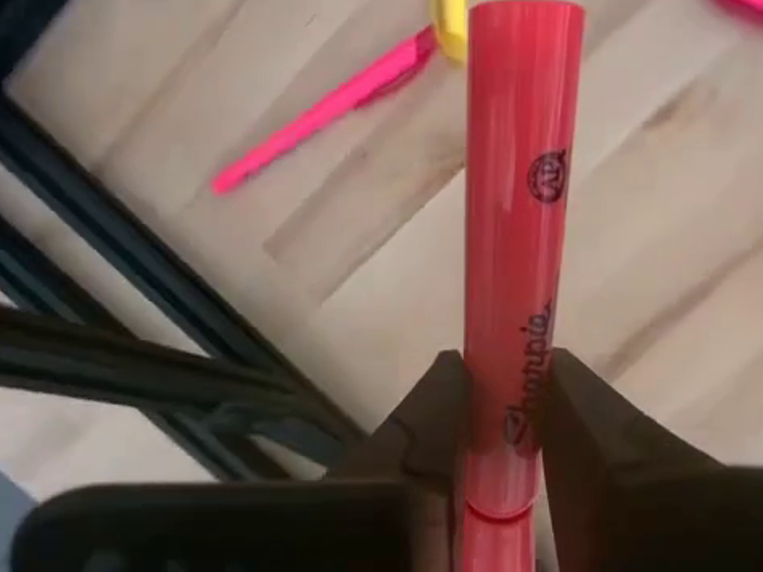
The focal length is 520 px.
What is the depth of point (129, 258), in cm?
26.9
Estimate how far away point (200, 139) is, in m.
0.27
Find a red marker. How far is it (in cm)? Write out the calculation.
Position in the image: (511, 250)
Opposite edges: (465, 284), (557, 286)
Size in pixels = sqrt((557 - 465)^2 + (286 - 284)^2) = 92 px
Physical size: about 1.6 cm
Depth = focal length * physical size / size in pixels = 520 * 1.6 / 92 = 9.0 cm
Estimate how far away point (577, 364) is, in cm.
9.5
